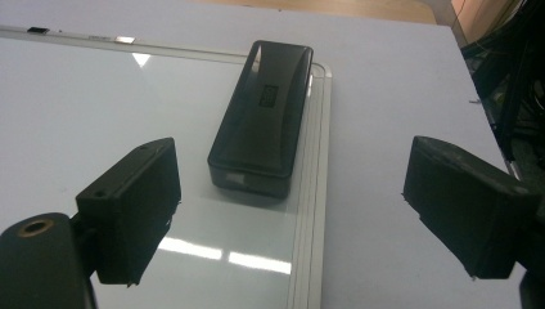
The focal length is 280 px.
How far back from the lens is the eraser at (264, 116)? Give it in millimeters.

~181mm

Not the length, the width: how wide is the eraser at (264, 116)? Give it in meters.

~0.049m

